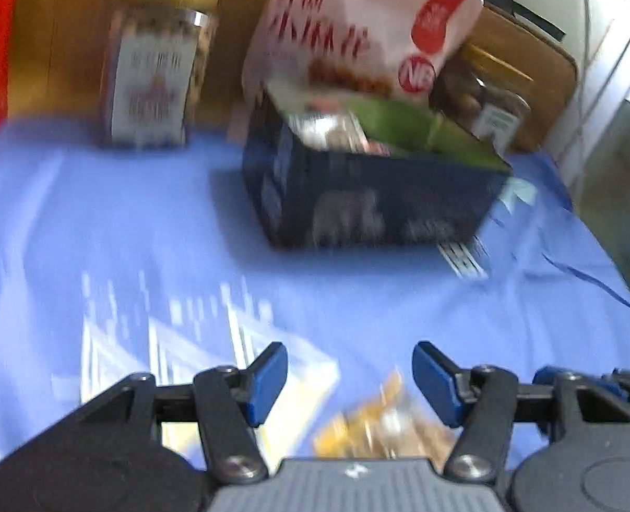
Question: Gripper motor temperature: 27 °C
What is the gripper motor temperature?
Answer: The gripper motor temperature is 27 °C.

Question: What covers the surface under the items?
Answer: Cloth

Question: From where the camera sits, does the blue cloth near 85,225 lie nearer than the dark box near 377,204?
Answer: yes

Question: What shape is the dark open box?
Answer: Rectangular

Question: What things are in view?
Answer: A dark open box, two jars, a pink and white bag, a yellowish wrapped item and a gripper are on or above a blue cloth.

